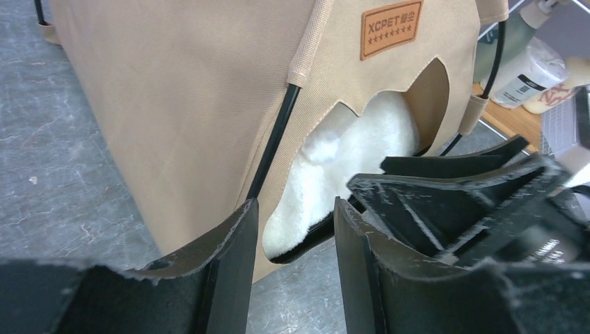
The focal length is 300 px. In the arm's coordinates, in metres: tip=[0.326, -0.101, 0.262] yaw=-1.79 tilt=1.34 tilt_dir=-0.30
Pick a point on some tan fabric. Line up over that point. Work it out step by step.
Tan fabric: pixel (185, 64)
Going straight down, the gripper lands at: (231, 267)
Offset right in the picture ≈ -0.068 m
Offset up in the picture ≈ 0.106 m
Picture right, in the arm's axes = (cos(yaw), sin(yaw)) = (cos(-1.79), sin(-1.79)) = (-0.217, -0.976)
Picture up, in the arm's axes = (-sin(yaw), cos(yaw)) = (0.976, -0.217)
Move = offset right · picture right + offset up · picture up = -0.068 · (-0.217, -0.976) + 0.106 · (0.976, -0.217) = (0.118, 0.043) m
Target = tip + move = (0.326, -0.101) + (0.118, 0.043) = (0.444, -0.058) m
Length of the move = √(0.118² + 0.043²) = 0.126 m
Lined up already (within 0.02 m)? 0.126 ≥ 0.02, so no
